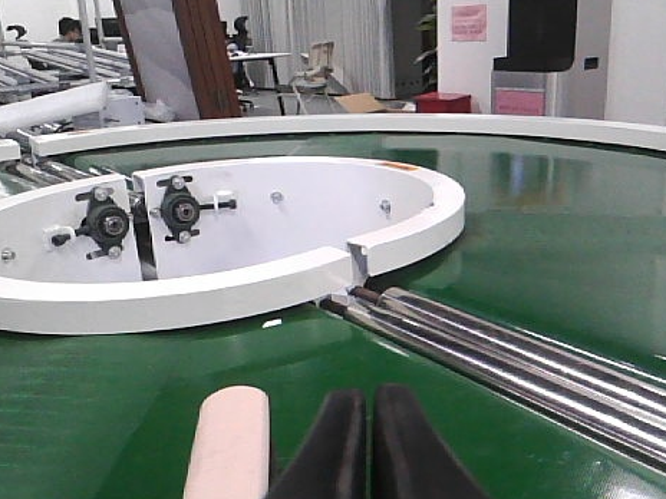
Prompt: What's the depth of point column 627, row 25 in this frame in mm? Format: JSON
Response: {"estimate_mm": 3544}

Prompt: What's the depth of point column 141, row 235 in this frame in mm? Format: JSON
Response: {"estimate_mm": 1113}

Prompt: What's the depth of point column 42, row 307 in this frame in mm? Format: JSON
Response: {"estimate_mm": 617}

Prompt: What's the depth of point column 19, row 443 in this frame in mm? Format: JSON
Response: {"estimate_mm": 472}

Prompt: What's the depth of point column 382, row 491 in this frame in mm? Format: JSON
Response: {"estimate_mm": 96}

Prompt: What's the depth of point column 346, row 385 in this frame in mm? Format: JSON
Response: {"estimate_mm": 519}

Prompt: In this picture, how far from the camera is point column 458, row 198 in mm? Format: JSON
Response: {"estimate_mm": 855}

